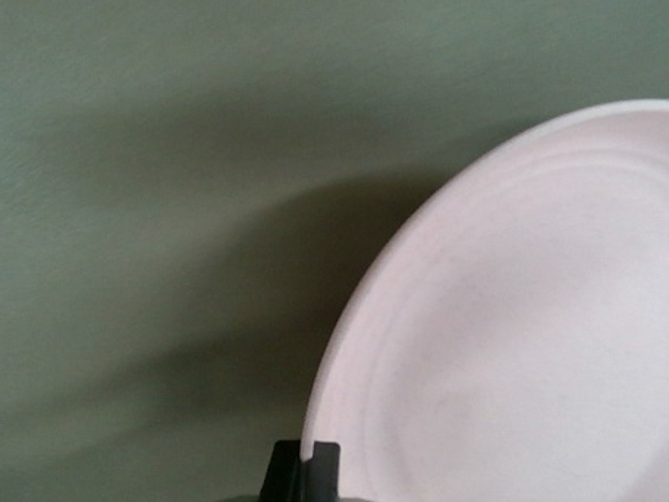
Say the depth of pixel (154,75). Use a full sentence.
From the lens, pixel (154,75) is about 18.1 cm away.
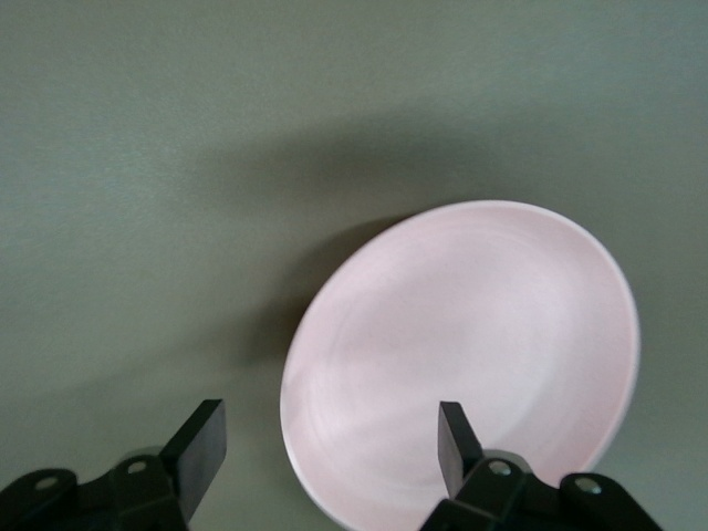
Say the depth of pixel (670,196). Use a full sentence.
From the lens, pixel (670,196) is about 25.3 cm away.
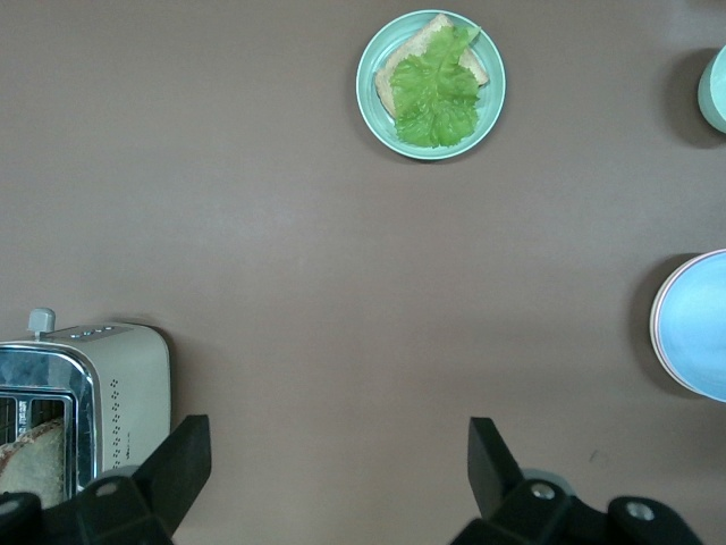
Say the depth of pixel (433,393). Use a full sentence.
From the lens, pixel (433,393) is about 61.2 cm away.
